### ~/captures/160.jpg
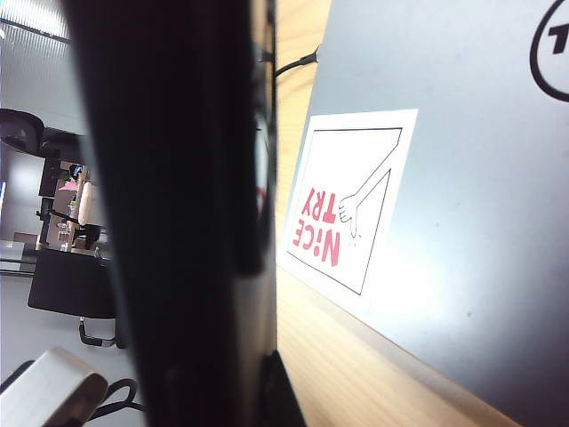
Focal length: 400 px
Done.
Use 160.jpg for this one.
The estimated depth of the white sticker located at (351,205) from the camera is 0.20 m.
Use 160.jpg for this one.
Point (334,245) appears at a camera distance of 0.21 m.
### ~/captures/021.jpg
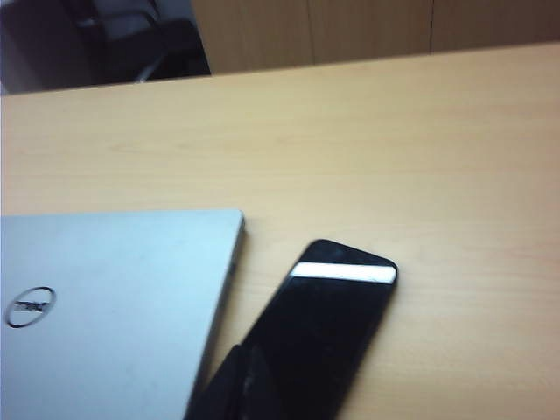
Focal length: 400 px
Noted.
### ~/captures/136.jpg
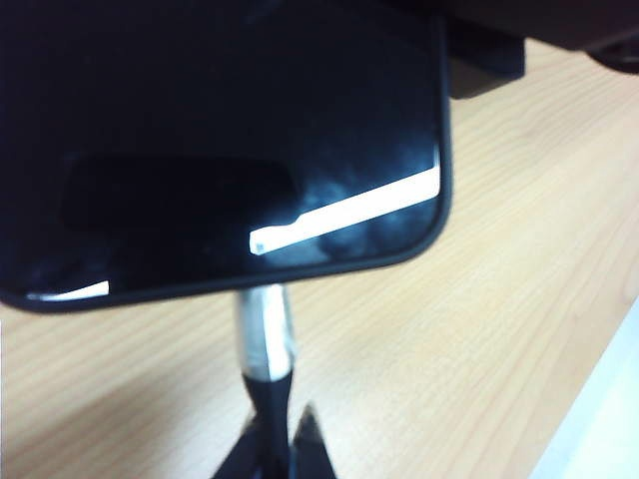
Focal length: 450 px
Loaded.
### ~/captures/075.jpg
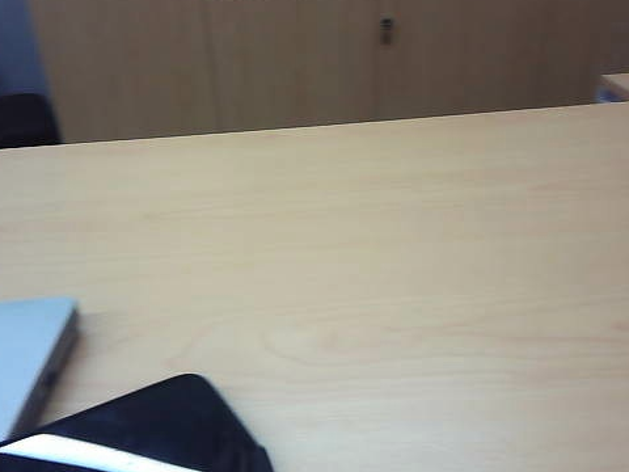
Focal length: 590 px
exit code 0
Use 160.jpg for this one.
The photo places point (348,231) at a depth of 0.20 m.
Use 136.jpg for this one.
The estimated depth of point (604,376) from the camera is 0.26 m.
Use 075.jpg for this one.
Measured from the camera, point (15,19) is 2.19 m away.
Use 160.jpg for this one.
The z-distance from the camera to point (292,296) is 0.28 m.
